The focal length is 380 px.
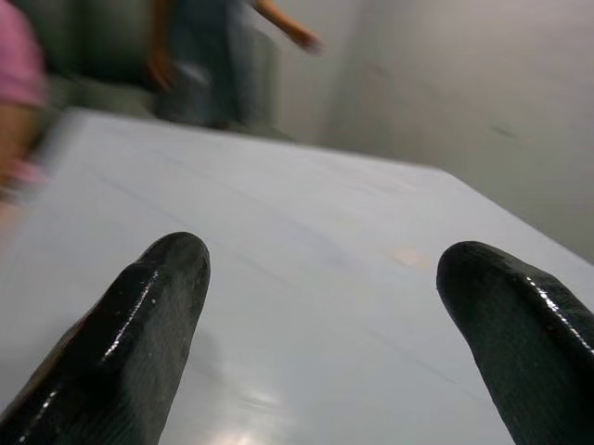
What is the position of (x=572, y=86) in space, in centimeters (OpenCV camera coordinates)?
(60.3, -30.0, 84.1)

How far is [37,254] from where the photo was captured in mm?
267

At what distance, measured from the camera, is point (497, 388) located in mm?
78

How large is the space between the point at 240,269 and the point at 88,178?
0.201 m

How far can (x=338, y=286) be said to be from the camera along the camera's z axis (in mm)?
333

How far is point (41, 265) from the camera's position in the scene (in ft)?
0.850

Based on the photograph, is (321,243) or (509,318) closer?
(509,318)

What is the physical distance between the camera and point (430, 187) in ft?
2.701

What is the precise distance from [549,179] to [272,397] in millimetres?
907

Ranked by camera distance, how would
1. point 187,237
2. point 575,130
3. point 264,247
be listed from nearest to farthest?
point 187,237
point 264,247
point 575,130

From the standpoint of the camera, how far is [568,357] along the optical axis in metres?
0.060

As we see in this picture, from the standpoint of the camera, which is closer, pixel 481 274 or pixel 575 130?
pixel 481 274

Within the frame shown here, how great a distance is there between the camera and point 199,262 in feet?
0.303

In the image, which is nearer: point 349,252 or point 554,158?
point 349,252

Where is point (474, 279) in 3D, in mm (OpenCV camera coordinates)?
(40, 13, 87)

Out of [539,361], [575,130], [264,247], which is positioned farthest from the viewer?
[575,130]

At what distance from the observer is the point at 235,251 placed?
1.106 ft

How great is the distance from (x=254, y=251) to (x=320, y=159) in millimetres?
509

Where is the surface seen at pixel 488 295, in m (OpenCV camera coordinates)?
(0.040, 0.016, 0.082)

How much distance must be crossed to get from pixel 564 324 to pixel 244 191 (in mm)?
417

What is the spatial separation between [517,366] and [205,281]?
0.073m

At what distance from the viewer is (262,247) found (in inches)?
14.07

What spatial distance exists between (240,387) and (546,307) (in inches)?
7.33
